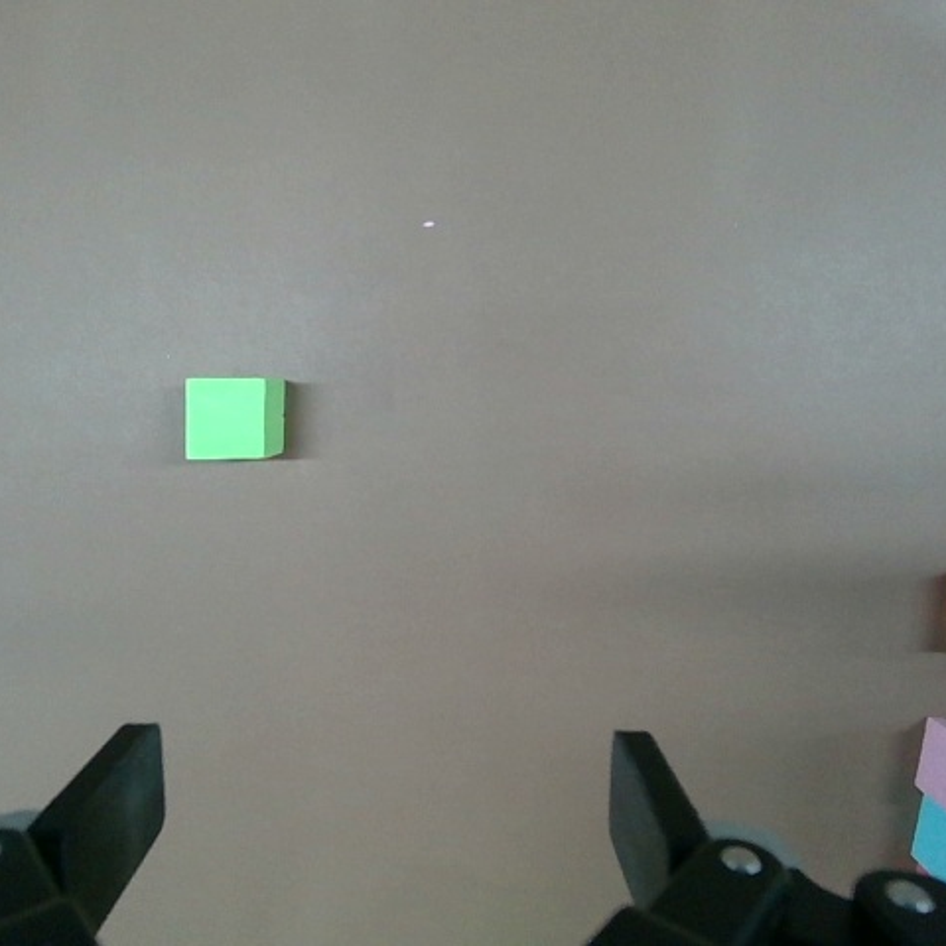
Input: Determine if the end effector, advanced 30 inches along its pointing direction, would still be short of the green cube. (yes/no)
Output: no
Input: To get my fingers lined up with the green cube, which way and how far do I move sideways? (in inches) Tell me briefly.
Output: About 5.4 inches left, I think.
